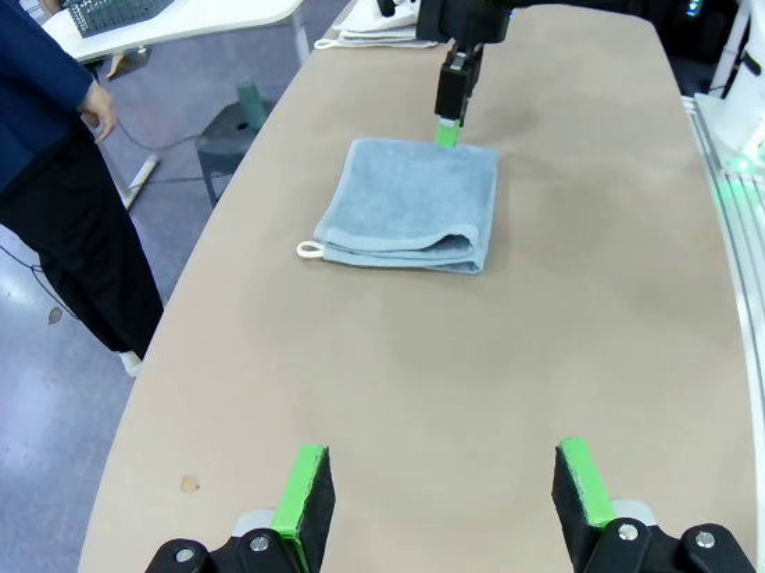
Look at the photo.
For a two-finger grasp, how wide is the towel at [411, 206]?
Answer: 178 mm
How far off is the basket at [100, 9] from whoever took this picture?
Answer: 921 mm
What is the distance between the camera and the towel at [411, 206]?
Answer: 539 mm
